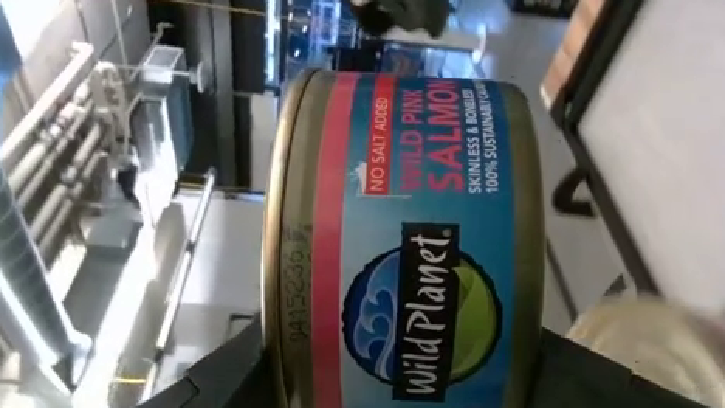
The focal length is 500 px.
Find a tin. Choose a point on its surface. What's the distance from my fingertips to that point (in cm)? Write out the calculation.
Where the fingertips would meet: pixel (389, 337), depth ~ 11.0 cm
Tin: pixel (405, 236), depth ~ 8.0 cm
Ahead = object depth - fingertip depth = 8.0 - 11.0 = -3.0 cm
Right of the fingertips ~ 0.0 cm
Down from the fingertips ~ -2.1 cm
Distance = sqrt(ahead**2 + right**2 + down**2) = sqrt((-3.0)**2 + 0.0**2 + (-2.1)**2) = 3.7 cm
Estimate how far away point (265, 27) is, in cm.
456.1
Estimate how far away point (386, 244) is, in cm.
8.0
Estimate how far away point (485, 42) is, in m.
3.685
